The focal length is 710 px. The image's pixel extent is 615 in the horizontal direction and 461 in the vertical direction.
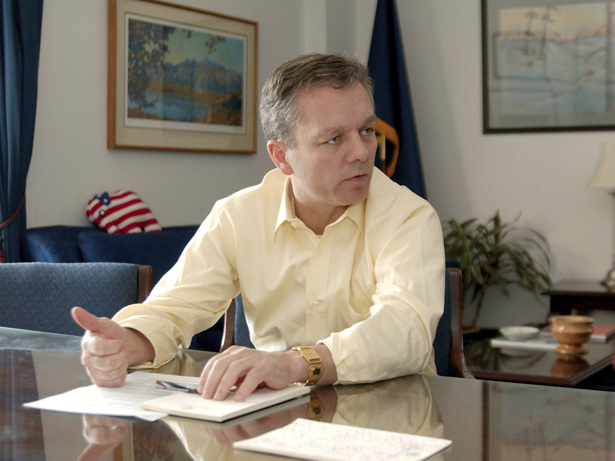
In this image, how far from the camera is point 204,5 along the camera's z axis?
4025 millimetres

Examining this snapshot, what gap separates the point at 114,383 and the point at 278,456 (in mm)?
439

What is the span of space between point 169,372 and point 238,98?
3210 millimetres

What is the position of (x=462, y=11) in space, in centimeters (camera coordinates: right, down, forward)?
(101, -143, 465)

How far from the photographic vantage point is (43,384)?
1086 millimetres

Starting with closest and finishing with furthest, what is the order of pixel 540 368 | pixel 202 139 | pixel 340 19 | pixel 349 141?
pixel 349 141
pixel 540 368
pixel 202 139
pixel 340 19

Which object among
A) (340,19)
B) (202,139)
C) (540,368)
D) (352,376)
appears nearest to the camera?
(352,376)

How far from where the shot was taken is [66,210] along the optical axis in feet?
11.1

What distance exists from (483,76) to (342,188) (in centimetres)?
341

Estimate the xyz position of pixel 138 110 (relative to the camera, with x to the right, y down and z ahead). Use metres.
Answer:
(-0.87, -0.62, 3.67)

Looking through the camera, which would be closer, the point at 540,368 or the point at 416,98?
the point at 540,368

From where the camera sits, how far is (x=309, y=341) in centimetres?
152

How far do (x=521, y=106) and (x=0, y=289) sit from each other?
3.50 metres

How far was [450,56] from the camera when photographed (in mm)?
4705

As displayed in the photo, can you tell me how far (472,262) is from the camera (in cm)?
422

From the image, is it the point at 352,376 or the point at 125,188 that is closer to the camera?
the point at 352,376

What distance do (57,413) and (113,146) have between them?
278cm

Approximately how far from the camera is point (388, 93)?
454 centimetres

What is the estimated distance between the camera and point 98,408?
0.95m

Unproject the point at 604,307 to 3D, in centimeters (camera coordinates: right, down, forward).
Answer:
(159, 41, 382)

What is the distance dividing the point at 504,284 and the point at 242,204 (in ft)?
9.86

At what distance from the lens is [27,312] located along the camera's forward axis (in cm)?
191

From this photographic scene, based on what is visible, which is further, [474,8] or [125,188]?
[474,8]
